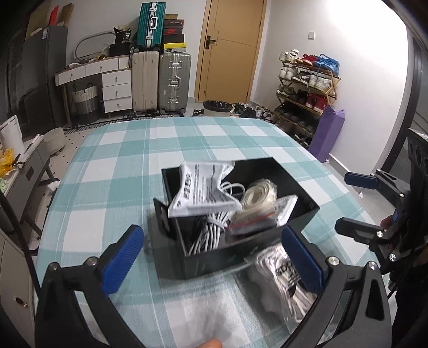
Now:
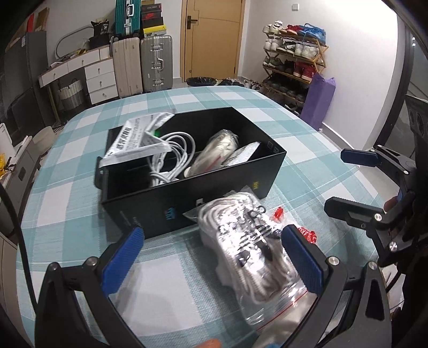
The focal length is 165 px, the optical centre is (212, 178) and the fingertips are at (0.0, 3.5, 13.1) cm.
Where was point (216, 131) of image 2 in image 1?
[257, 178]
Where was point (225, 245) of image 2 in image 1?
[279, 283]
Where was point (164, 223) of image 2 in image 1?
[222, 264]
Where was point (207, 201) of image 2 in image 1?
[262, 249]
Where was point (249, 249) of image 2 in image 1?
[295, 285]
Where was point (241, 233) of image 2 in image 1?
[289, 274]
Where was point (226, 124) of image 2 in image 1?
[267, 173]
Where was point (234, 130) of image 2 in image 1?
[272, 179]
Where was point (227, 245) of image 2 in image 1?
[280, 283]
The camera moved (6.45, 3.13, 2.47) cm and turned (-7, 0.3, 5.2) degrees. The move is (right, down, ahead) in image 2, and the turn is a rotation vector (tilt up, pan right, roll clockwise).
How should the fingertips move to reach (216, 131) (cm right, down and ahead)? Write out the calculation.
Same point in image 1: (257, 178)
Lens distortion: small
Corrected for the turn = (257, 178) rotated by (7, -0.3, -5.2) degrees = (255, 154)
Disparity in x = 255 − 216 = 39 px
Pixels from centre = 255 − 212 = 43 px
Depth = (focal length × move right − pixels from centre × move ahead) ÷ disparity = (165 × 6.45 − 43 × 2.47) ÷ 39 = (1064.25 − 106.21) ÷ 39 = 958.04 ÷ 39 = 24.6 cm
Right of the camera ≈ 0.7 cm
Down from the camera ≈ -7.1 cm
Offset = (right, down, depth) − fingertips = (0.7, -7.1, 24.6) − (0.0, 3.5, 13.1) = (0.7, -10.6, 11.5) cm
Between the fingers? no
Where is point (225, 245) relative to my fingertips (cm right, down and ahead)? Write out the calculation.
Same point in image 1: (279, 283)
Lens distortion: too large to triangulate
Estimated depth ≈ 11.6 cm
Right of the camera ≈ 1.0 cm
Down from the camera ≈ 5.1 cm
Offset = (right, down, depth) − fingertips = (1.0, 5.1, 11.6) − (0.0, 3.5, 13.1) = (1.0, 1.6, -1.5) cm
Between the fingers? maybe
